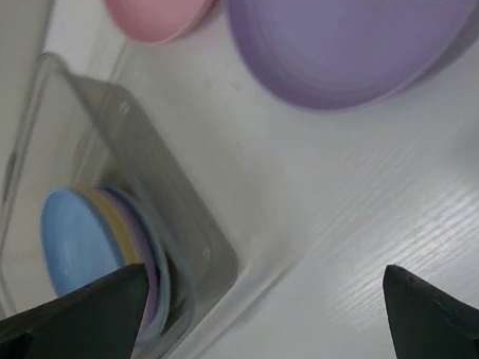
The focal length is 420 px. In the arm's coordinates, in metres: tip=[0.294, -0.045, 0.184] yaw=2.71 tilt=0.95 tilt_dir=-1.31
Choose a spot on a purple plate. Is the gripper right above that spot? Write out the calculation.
Purple plate: pixel (332, 39)
Going straight down, the gripper lands at: (441, 215)
Error right in the image ≈ -0.082 m
Error up in the image ≈ 0.118 m
Image right, in the arm's axes = (cos(yaw), sin(yaw)) = (cos(2.71), sin(2.71)) = (-0.908, 0.418)
Image up, in the arm's axes = (-sin(yaw), cos(yaw)) = (-0.418, -0.908)
Move = error right × image right + error up × image up = -0.082 × (-0.908, 0.418) + 0.118 × (-0.418, -0.908) = (0.025, -0.141) m
Target = tip + move = (0.294, -0.045) + (0.025, -0.141) = (0.319, -0.186) m
Distance to move = √(0.025² + (-0.141)²) = 0.143 m
Lined up (within 0.02 m)? 0.143 ≥ 0.02, so no
